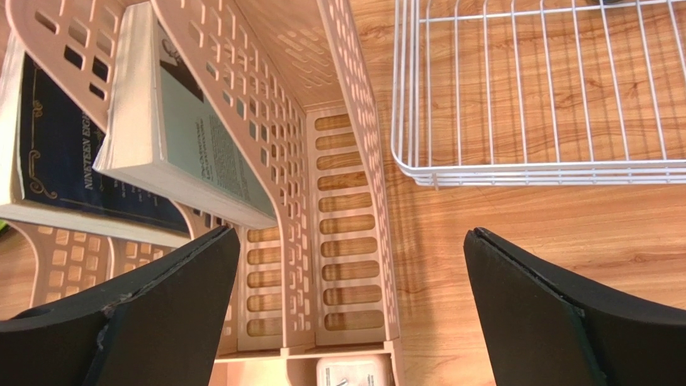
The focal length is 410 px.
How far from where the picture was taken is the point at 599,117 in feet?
1.309

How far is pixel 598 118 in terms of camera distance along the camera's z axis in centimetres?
39.9

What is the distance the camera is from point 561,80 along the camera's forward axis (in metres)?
0.418

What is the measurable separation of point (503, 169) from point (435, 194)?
121 mm

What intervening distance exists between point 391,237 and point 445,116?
0.468 ft

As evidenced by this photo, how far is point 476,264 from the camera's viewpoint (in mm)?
136

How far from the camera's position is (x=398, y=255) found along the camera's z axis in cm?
40.1

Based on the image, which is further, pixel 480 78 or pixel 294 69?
pixel 480 78

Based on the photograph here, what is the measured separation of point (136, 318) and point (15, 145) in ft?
0.815

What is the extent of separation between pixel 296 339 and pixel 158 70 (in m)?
0.231

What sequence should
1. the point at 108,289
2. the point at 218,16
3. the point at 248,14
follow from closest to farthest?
the point at 108,289, the point at 218,16, the point at 248,14

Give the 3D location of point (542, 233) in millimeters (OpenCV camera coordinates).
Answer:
(189, 39, 379)

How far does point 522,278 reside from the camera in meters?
0.098

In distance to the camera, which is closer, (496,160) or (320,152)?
(496,160)

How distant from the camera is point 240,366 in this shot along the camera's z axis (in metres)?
0.375

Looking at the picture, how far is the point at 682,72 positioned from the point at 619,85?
5.9 centimetres

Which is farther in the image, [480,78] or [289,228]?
[480,78]

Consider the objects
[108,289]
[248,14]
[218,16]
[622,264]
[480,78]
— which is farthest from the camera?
[480,78]

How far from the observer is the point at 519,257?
0.107m

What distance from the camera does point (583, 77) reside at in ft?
1.358

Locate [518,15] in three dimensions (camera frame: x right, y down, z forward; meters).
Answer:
(0.199, -0.201, 0.451)

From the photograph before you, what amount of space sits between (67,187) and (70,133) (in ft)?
0.146

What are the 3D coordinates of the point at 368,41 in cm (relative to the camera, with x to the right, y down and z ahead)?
(3.1, -18.1, 48.3)
